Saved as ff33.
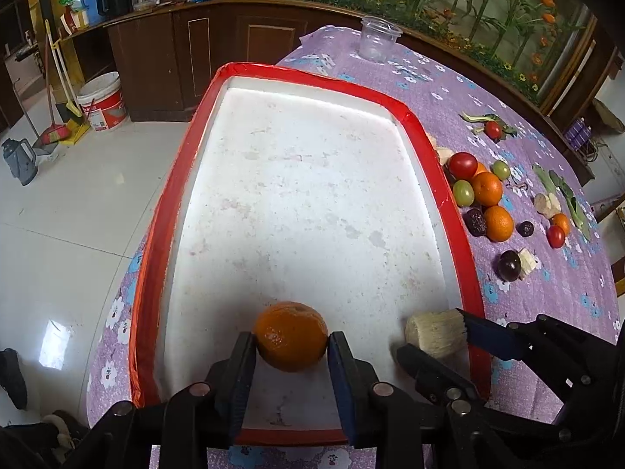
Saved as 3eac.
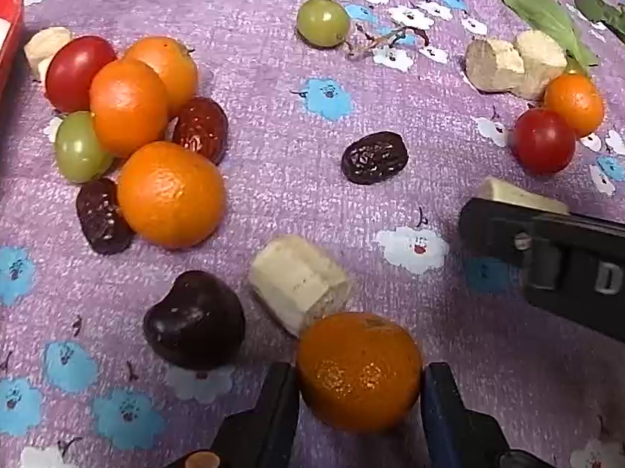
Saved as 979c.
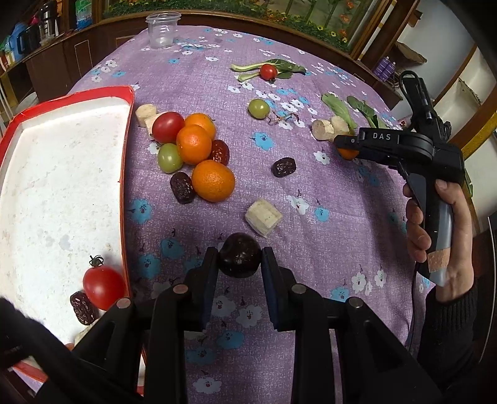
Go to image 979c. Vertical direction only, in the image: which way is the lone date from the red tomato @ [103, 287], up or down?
up
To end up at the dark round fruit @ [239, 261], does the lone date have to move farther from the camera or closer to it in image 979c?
closer
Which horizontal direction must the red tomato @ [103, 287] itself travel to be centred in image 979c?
right
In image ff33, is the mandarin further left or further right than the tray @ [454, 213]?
left
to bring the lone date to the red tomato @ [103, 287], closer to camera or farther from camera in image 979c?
closer
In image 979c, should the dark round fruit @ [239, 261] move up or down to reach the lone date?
up
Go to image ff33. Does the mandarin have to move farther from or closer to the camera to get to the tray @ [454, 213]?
farther
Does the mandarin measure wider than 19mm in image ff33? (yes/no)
yes
